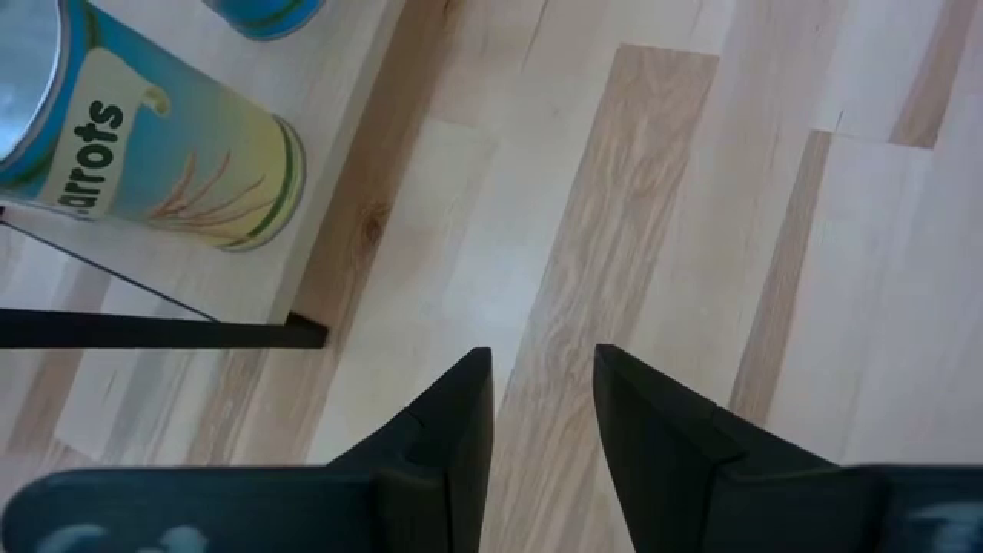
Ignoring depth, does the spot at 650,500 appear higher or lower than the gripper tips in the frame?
In the frame, the spot at 650,500 appears lower than the gripper tips.
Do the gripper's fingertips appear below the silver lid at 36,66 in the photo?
Yes.
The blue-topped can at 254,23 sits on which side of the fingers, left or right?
My answer: left.
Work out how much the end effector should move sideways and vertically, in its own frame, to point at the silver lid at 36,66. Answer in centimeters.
The gripper should go 13.3 cm left and 6.4 cm up.
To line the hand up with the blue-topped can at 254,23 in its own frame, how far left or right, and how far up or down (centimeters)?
Shift 12.3 cm left and 9.0 cm up.
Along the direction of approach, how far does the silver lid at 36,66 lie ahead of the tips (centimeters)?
4.6 cm or so.
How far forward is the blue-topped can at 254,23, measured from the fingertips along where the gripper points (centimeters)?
Something like 15.9 cm.
